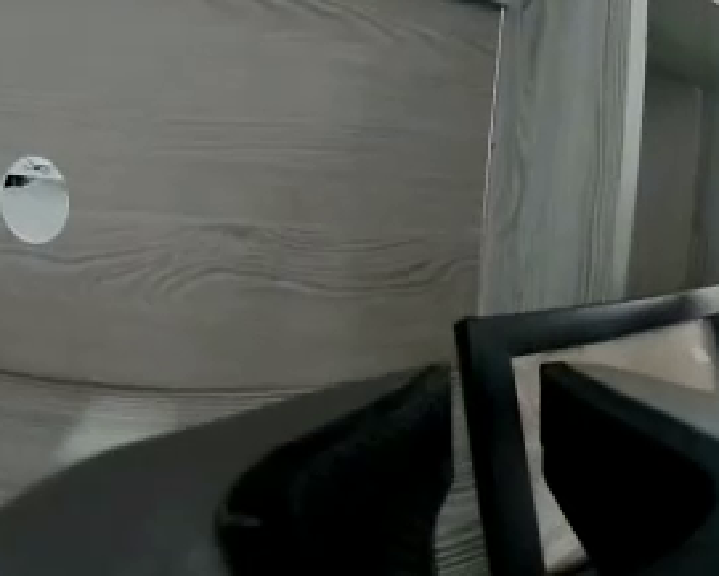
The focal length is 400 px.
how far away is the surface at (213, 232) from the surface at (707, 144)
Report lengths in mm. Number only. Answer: 447
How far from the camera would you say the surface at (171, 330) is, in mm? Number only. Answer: 269
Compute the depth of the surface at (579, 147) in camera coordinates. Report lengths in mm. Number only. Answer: 168
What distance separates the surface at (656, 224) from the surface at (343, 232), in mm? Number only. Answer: 296
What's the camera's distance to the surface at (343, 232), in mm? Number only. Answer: 267
